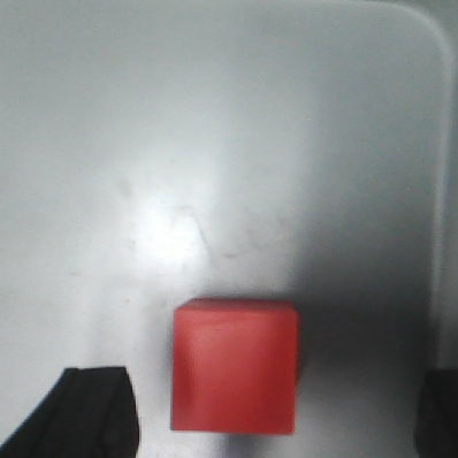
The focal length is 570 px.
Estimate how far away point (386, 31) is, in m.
0.188
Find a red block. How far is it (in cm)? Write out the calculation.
Location: (235, 356)
Edge pixels: (174, 365), (296, 368)
Size in pixels = √((296 − 174)² + (368 − 365)²) = 122 px
Real size ≈ 3.5 cm
Depth = focal length × real size / size in pixels = 570 × 3.5 / 122 = 16.4 cm
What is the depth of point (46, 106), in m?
0.192
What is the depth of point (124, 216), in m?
0.193
